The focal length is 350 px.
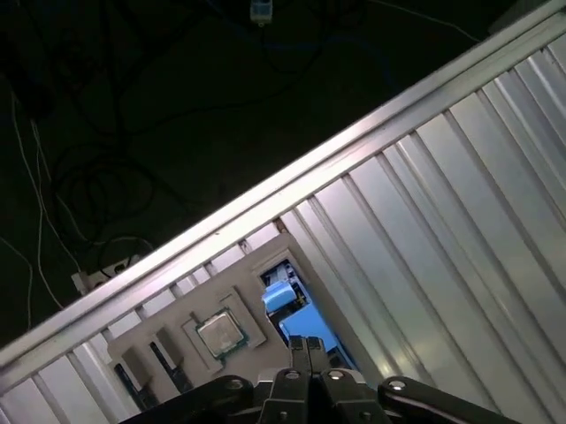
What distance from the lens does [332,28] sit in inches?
46.45

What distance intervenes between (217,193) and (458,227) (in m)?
0.921

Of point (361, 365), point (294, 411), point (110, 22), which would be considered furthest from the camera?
point (110, 22)

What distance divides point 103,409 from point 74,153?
106.5 centimetres

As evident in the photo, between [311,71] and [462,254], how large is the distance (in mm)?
993

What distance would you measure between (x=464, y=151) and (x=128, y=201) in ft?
3.556

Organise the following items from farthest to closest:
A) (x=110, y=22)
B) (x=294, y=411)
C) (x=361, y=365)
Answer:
1. (x=110, y=22)
2. (x=361, y=365)
3. (x=294, y=411)

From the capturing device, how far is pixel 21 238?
3.868 ft

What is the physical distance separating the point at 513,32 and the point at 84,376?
543mm

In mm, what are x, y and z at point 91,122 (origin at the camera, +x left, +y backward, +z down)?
(643, -1165, -317)

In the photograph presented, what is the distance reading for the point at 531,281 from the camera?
34.4 centimetres

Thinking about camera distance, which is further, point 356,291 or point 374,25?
point 374,25

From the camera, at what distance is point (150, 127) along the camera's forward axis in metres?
1.167

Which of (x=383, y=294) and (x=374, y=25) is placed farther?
(x=374, y=25)

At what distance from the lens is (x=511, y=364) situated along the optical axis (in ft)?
1.124

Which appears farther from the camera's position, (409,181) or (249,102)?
(249,102)

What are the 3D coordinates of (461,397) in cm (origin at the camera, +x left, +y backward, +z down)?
(-17.6, -34.2, 17.9)

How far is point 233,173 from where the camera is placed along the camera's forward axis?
117.3cm

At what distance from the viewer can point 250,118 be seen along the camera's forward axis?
1174mm

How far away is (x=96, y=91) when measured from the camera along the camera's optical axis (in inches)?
45.72

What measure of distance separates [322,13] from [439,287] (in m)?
1.129

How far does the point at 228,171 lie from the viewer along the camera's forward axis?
1173 millimetres

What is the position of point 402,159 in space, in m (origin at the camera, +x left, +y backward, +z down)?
(-0.118, -0.344, -0.056)
